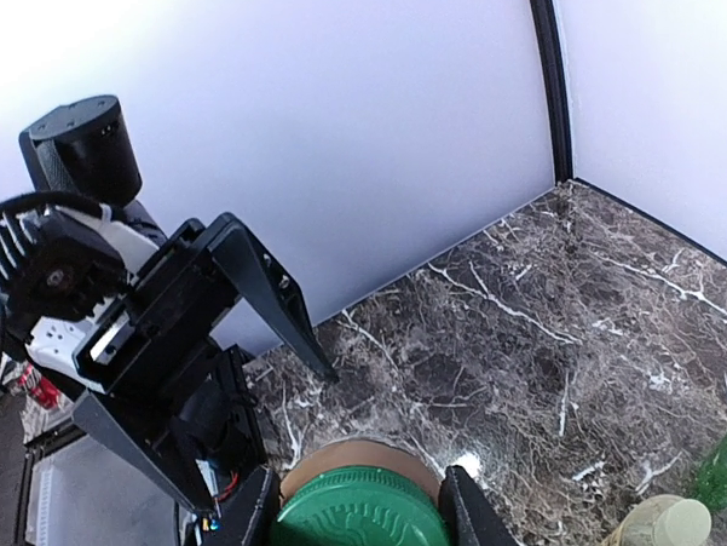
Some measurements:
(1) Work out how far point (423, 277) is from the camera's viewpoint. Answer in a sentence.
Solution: Measured from the camera, point (423, 277) is 662mm away.
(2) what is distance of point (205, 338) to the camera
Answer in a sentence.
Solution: Point (205, 338) appears at a camera distance of 214mm.
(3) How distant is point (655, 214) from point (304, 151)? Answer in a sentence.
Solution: distance from point (304, 151) to point (655, 214) is roughly 597mm
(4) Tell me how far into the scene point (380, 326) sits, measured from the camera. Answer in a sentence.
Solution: From where the picture was taken, point (380, 326) is about 616mm away.
